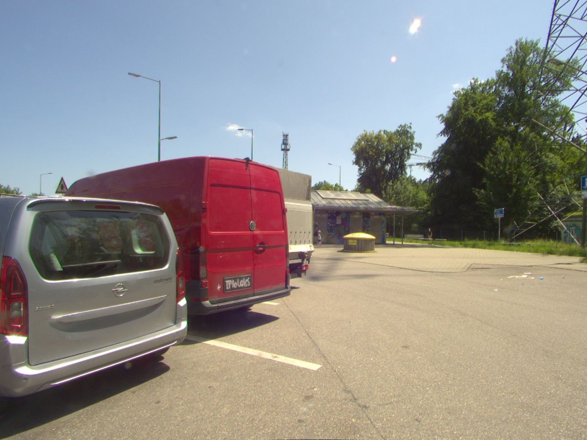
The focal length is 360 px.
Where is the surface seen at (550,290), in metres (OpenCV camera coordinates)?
(6.36, 1.68, 8.55)

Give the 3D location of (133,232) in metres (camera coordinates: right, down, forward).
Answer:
(-1.57, 0.12, 3.64)

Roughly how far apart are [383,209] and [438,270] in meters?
15.1

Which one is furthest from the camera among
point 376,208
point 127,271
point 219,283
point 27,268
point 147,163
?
point 376,208

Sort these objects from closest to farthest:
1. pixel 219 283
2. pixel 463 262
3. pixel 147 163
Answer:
1. pixel 219 283
2. pixel 147 163
3. pixel 463 262

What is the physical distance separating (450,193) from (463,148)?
6.66 m

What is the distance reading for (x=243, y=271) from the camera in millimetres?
5365

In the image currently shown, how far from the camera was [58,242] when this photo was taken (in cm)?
331

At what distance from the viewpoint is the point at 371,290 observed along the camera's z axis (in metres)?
8.78

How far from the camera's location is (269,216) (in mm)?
5888

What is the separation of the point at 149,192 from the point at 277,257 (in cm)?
222

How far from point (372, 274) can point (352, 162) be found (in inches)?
2307

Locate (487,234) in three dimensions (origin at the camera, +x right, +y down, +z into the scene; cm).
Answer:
(2636, 183, 4757)

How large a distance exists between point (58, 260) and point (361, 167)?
221 feet

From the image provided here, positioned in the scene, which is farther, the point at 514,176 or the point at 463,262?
the point at 514,176

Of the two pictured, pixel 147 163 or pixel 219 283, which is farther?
pixel 147 163

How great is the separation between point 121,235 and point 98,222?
995 mm

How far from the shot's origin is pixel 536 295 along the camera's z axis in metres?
7.94

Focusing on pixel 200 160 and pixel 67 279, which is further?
pixel 200 160

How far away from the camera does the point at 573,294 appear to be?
7925mm

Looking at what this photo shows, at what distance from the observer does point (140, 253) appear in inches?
174

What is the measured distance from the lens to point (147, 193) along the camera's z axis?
19.1ft

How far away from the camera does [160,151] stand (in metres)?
27.9
